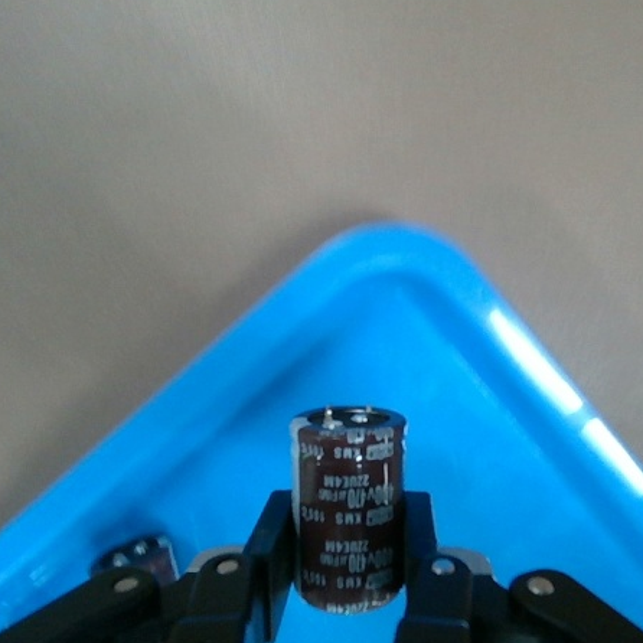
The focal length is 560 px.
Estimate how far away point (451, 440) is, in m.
0.222
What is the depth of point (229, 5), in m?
0.200
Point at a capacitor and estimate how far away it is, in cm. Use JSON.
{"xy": [348, 449], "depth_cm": 13.3}
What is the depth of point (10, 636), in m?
0.095
